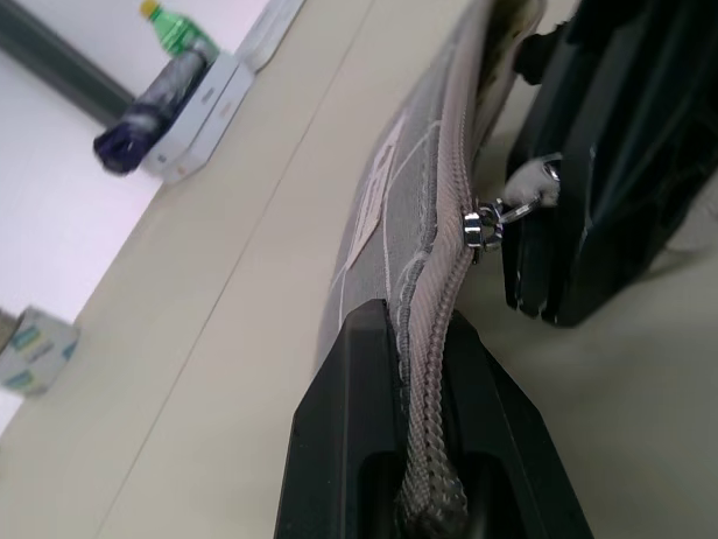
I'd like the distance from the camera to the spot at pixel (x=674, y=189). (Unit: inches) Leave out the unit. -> 3.1
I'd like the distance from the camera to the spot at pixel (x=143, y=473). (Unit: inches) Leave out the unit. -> 10.4
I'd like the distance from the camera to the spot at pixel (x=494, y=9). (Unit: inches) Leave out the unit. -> 4.3
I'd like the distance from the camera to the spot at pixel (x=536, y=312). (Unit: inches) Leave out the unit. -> 3.8
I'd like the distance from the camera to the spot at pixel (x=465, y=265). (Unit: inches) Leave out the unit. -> 3.0
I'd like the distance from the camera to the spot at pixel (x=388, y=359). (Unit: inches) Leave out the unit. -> 2.7
